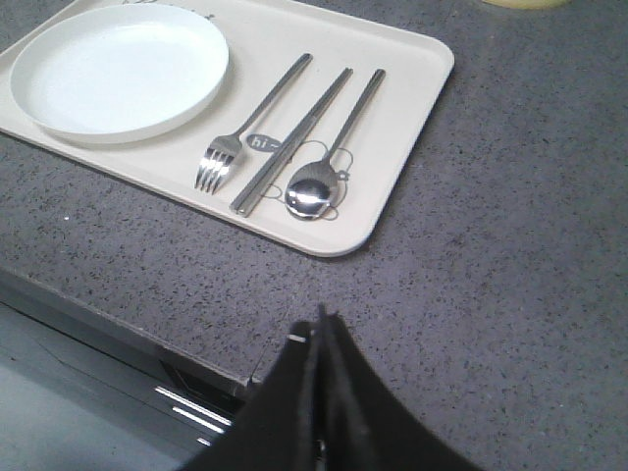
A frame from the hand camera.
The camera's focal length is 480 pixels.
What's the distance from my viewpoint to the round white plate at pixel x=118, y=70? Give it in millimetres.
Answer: 442
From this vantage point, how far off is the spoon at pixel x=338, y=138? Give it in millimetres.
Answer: 386
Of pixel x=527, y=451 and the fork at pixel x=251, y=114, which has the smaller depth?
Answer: pixel x=527, y=451
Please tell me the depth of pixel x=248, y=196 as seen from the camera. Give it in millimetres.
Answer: 355
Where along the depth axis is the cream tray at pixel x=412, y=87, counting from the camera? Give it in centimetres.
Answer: 43.5
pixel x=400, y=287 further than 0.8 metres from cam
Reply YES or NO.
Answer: NO.
